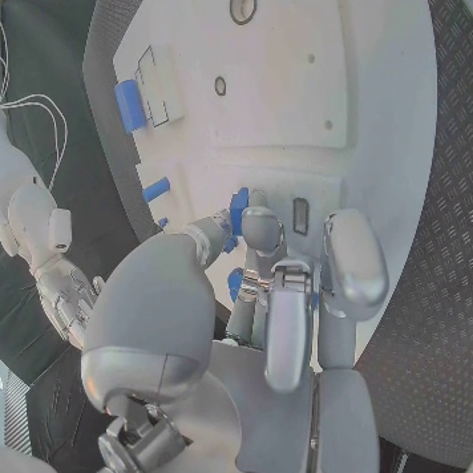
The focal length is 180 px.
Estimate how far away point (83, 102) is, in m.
0.777
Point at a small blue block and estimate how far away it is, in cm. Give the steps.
Location: (128, 93)
Opposite edges: (124, 82), (136, 129)
Apparent size = sqrt((136 - 124)**2 + (129 - 82)**2) = 49 px
Actual size ~ 6.0 cm
Distance = focal length * actual size / apparent size = 180 * 6.0 / 49 = 22.0 cm
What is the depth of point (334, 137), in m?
0.081
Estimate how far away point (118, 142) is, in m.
0.386
